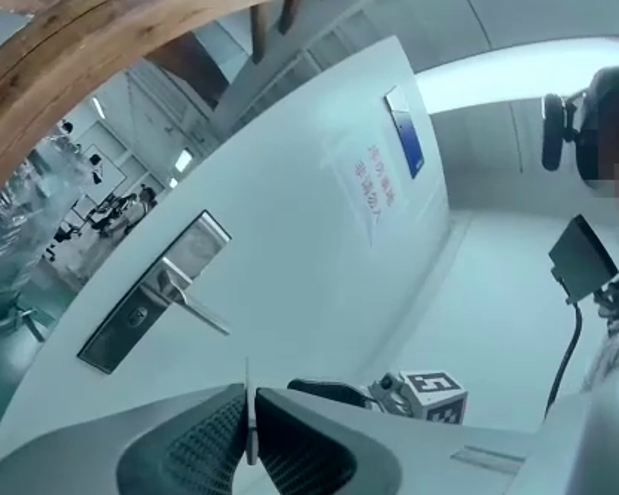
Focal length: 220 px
pixel 162,177 depth from viewpoint: 330.4 cm.
depth excess of pixel 415,262 over pixel 69,101: 64.7 cm.
point-to-point distance pixel 162,177–pixel 362,225: 393.0 cm.
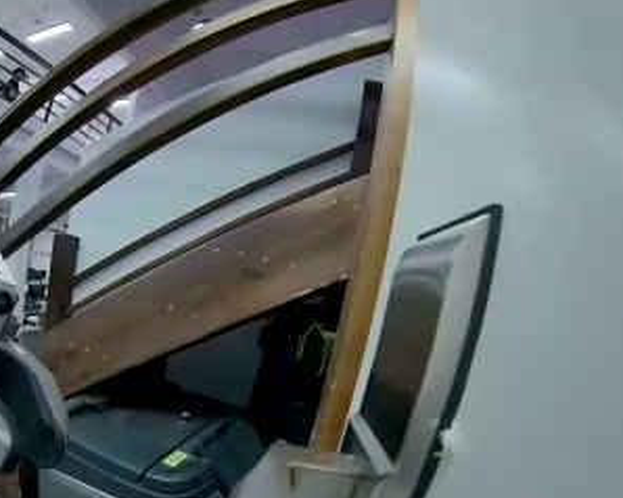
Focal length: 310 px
pixel 456,423 depth from viewpoint: 9.2 cm.
depth excess of pixel 251,162 over pixel 515,227: 206.3 cm.
point-to-point distance pixel 504,323–pixel 251,162: 220.5 cm.
